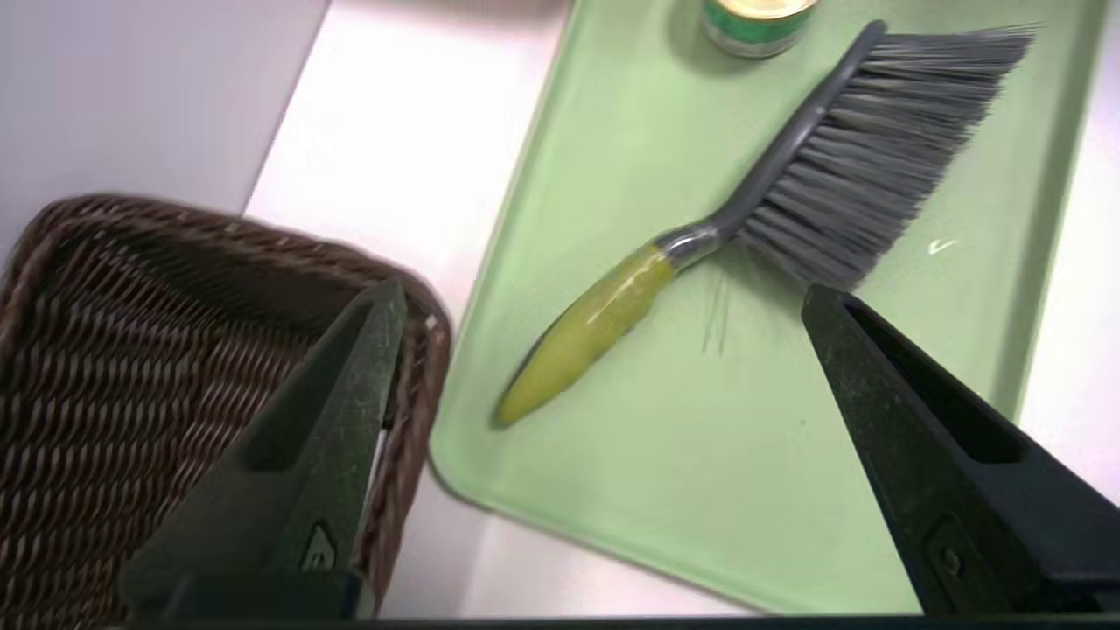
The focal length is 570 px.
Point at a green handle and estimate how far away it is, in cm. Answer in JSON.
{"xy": [608, 309], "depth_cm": 27.4}
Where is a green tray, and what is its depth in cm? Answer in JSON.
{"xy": [682, 465], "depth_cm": 28.5}
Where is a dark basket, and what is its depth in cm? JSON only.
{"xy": [172, 300], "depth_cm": 29.4}
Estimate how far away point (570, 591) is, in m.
0.29
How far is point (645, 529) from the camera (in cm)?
28.2
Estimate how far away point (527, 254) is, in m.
0.32
